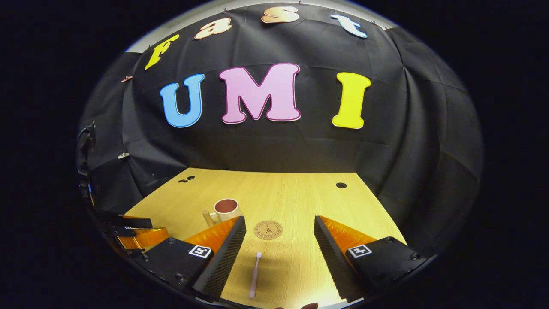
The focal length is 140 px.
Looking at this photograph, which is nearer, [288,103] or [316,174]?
[288,103]

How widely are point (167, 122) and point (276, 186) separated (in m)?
0.769

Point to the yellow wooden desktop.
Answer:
(296, 201)

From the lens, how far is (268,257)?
0.262 metres

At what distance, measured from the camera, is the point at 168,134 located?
0.670m

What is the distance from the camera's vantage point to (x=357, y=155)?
2.100 feet

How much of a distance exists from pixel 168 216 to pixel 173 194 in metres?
0.167

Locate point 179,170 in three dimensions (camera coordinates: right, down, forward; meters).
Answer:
(-0.674, 0.096, 0.797)

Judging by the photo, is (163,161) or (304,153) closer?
(304,153)

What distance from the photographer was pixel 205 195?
54.5cm

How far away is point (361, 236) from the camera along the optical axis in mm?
82

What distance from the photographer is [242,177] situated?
0.704 meters

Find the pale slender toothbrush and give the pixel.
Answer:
(254, 274)

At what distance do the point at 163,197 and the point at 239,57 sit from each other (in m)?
0.835

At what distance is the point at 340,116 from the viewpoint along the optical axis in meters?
0.557

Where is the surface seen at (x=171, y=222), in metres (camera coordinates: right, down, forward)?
(-0.395, 0.273, 0.356)

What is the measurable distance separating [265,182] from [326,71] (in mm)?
661

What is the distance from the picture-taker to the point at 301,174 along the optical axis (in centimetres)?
70.8

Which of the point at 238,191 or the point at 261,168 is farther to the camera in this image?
the point at 261,168
